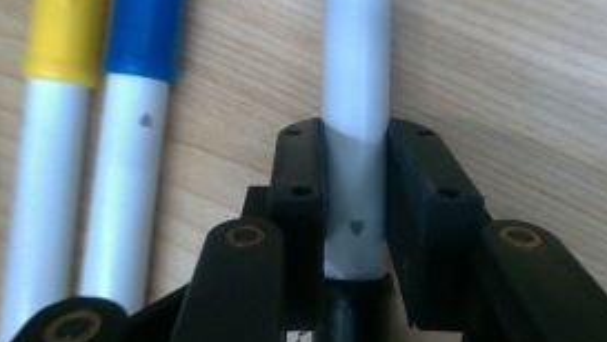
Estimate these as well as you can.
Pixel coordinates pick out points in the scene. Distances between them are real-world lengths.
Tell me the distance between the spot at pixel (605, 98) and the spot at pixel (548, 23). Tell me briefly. roughly 2.2 cm
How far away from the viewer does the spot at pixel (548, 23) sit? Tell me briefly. That's 11.3 cm.
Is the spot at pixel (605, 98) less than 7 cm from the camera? No.
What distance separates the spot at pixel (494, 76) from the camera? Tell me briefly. Looks like 11.5 cm.
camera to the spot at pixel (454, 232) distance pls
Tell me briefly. Roughly 7.4 cm from the viewpoint.
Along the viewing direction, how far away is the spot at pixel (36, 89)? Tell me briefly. Its depth is about 11.6 cm.
